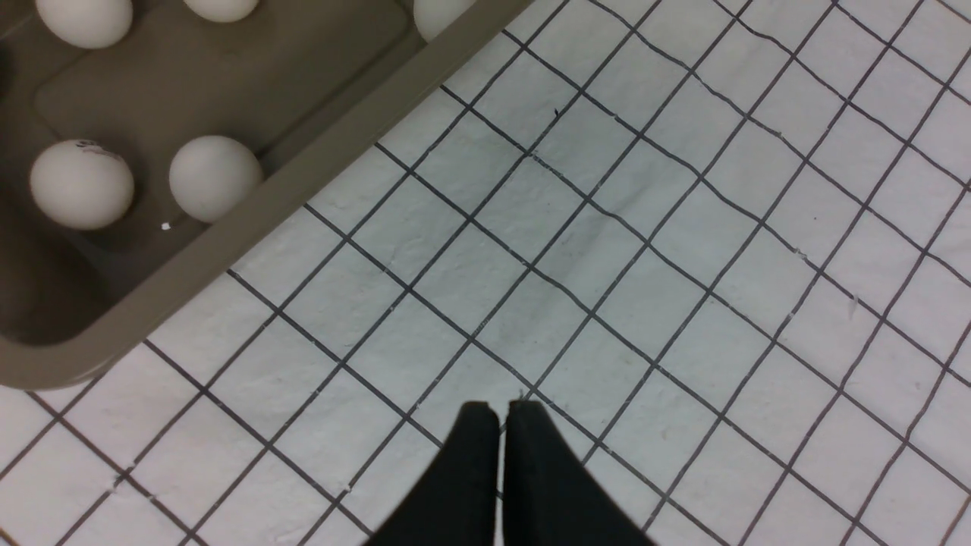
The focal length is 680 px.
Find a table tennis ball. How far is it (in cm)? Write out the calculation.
Pixel: (82, 183)
Opposite edges: (58, 223), (103, 148)
Size in pixels = √((103 - 58)² + (223 - 148)²) = 87 px
True size ≈ 3.8 cm
Depth = focal length × true size / size in pixels = 680 × 3.8 / 87 = 29.7 cm
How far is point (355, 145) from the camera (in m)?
0.250
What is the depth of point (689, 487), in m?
0.321
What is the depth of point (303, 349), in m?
0.320
